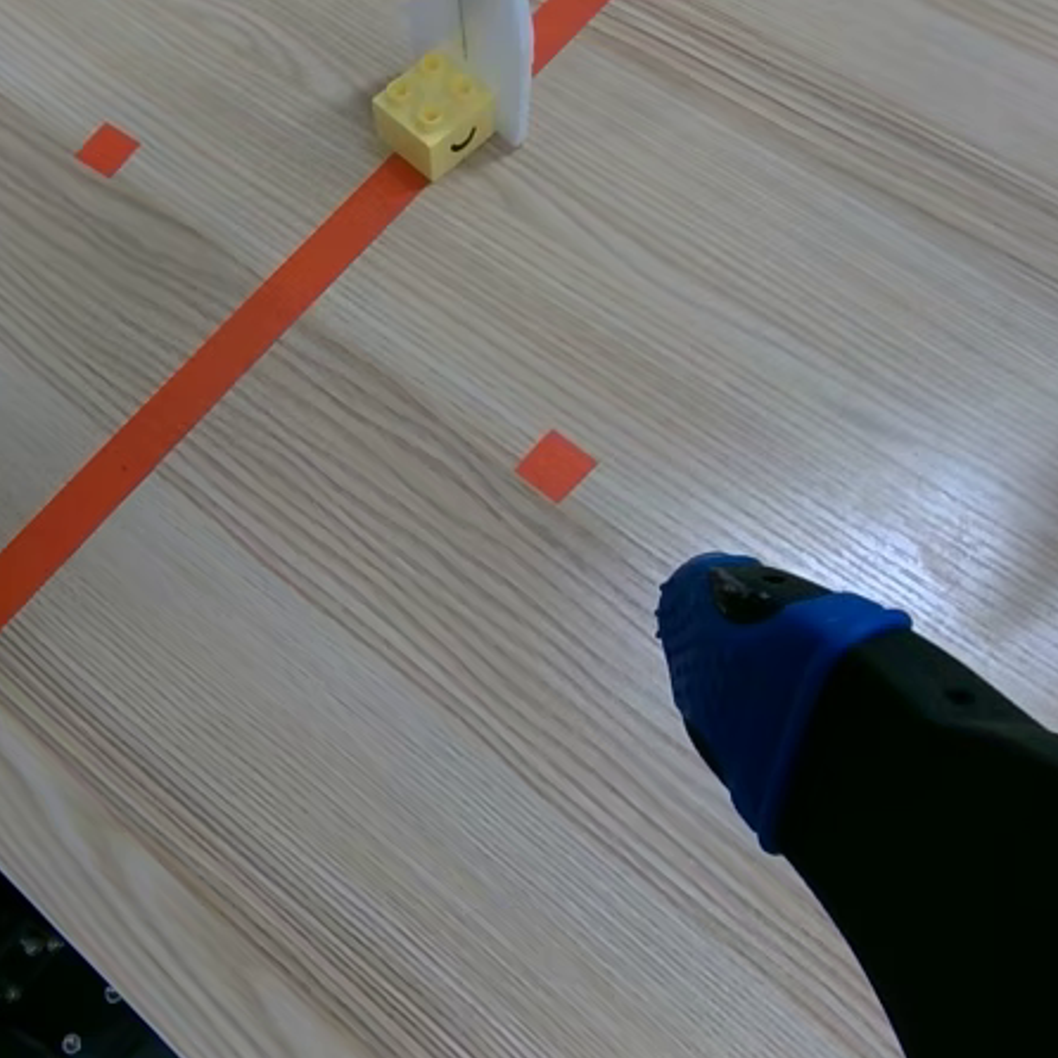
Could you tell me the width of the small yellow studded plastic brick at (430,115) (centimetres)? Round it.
around 4 cm
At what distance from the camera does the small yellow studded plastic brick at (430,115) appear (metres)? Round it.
around 0.33 m
